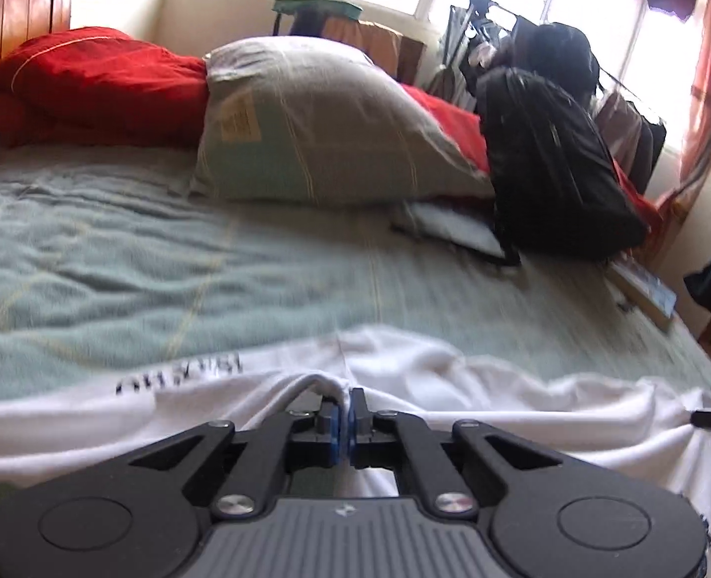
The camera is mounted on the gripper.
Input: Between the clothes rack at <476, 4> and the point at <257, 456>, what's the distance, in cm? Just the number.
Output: 191.6
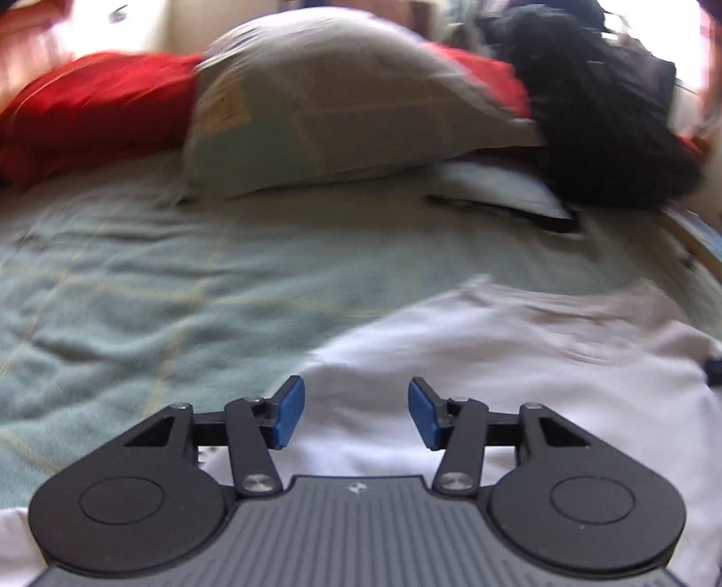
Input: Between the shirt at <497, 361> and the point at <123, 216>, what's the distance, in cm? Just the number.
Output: 38.0
